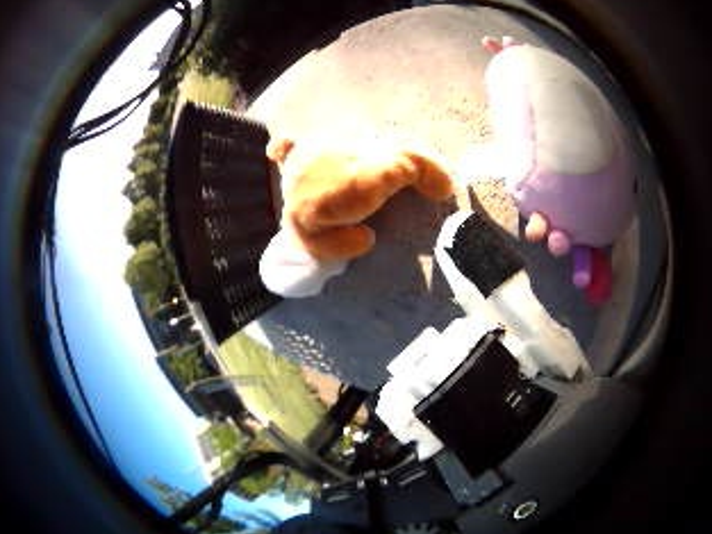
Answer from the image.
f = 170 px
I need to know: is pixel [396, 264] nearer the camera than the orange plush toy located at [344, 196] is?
nope

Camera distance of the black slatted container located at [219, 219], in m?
0.172 m

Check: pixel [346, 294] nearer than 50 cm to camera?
yep

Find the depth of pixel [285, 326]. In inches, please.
14.1 in

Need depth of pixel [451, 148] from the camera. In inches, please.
4.5 in

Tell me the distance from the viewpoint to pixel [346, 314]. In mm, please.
239 mm

